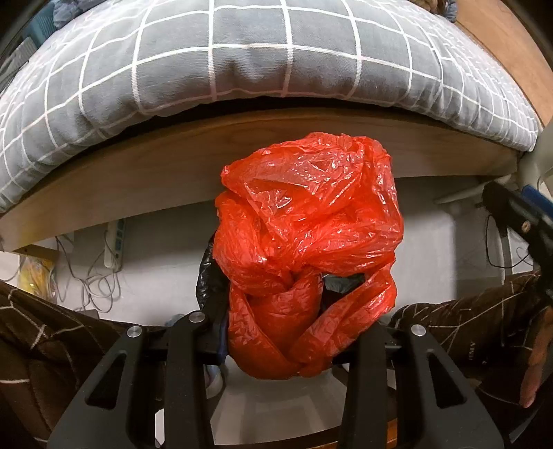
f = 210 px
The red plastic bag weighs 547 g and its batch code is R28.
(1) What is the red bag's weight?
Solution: 547 g
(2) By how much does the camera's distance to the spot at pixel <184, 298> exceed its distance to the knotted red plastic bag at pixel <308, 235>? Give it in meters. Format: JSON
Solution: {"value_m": 0.450}
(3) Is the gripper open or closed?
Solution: The gripper is open, with its fingers apart.
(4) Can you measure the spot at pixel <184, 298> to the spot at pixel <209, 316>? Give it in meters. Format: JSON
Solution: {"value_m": 0.523}
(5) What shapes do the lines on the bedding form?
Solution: Rough squares, like a grid
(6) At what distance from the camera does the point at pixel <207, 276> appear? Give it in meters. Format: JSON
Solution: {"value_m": 0.293}
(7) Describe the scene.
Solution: A crumpled, shiny red plastic bag is in the middle of the view, in front of a bed with a wooden frame and a grey bedspread with white lines. Black gripper parts are at the bottom, and there are cables and a power strip on the pale floor to the left.
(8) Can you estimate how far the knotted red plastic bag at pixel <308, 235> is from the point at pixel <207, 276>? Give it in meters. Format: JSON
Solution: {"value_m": 0.254}
